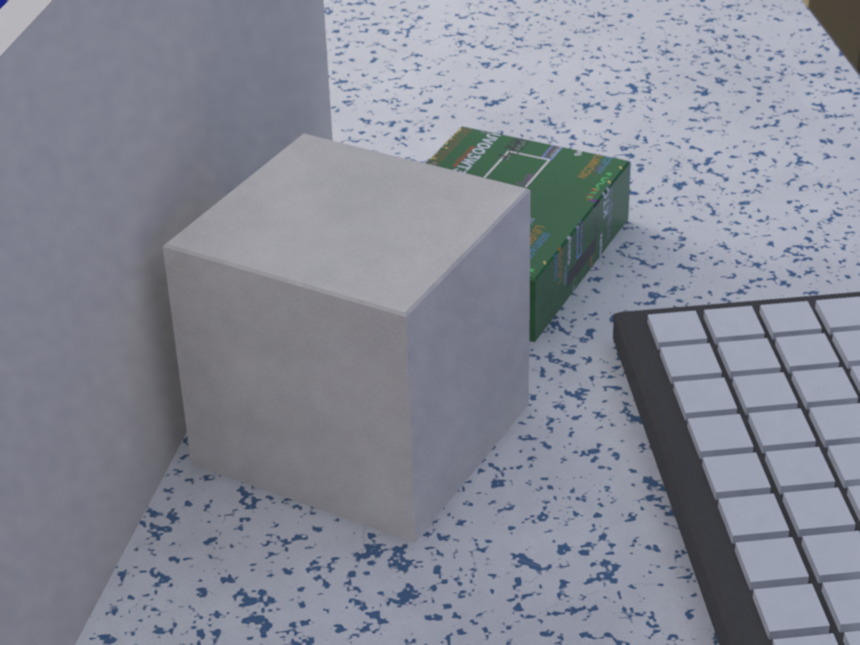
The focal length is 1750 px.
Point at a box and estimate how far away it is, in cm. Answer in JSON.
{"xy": [353, 330], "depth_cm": 48.1}
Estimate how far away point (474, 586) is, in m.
0.499
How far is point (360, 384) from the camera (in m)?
0.491
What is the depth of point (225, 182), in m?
0.576
